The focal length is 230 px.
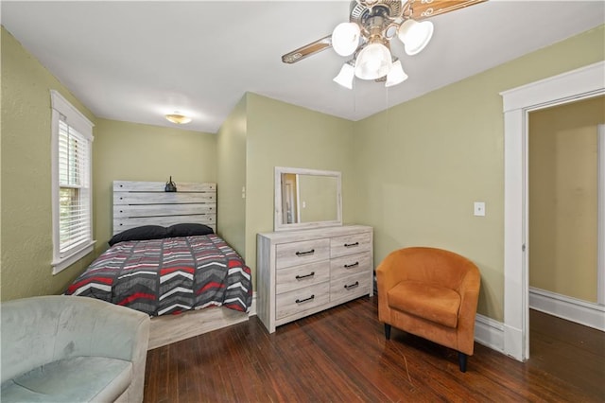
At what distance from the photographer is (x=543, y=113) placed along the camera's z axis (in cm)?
259

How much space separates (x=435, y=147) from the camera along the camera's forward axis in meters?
2.40

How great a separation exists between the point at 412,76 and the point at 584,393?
104 inches

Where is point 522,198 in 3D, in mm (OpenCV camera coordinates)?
(1763, -27, 1812)

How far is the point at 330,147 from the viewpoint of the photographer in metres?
3.16

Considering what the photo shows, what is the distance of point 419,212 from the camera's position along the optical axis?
2.55 metres

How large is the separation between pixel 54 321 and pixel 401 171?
3.18m

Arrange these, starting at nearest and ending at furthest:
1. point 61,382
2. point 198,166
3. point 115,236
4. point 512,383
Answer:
point 61,382
point 512,383
point 115,236
point 198,166

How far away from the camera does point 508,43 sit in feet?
5.56

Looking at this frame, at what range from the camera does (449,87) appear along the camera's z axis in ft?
7.49

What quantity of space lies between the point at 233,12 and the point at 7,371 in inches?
90.2

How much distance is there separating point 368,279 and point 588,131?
109 inches

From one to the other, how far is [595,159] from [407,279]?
2233mm

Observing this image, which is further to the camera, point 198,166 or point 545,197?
point 198,166

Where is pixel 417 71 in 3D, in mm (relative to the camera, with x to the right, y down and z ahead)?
(1045, -1182, 2055)

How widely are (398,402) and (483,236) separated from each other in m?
1.54

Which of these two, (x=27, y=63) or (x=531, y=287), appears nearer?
(x=27, y=63)

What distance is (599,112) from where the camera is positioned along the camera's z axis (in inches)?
88.4

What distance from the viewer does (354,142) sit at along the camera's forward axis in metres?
3.39

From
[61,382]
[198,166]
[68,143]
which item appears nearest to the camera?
[61,382]

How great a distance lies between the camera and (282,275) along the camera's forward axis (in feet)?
7.41

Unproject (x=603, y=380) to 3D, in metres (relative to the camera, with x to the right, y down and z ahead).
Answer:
(2.07, 1.23, 1.56)

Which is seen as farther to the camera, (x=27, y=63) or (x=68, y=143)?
(x=68, y=143)
